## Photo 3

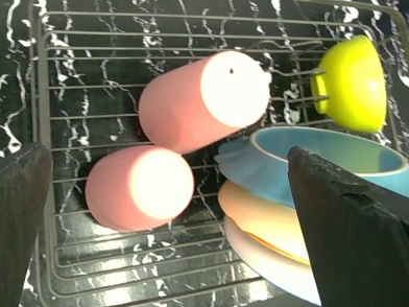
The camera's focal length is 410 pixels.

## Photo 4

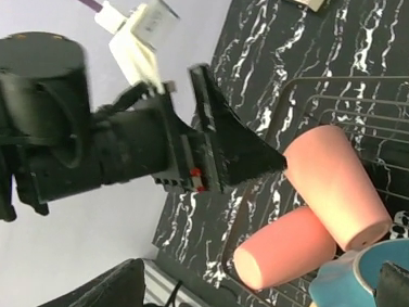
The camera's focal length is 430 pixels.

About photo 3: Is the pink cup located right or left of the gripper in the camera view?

Left.

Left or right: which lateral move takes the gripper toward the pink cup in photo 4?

Right.

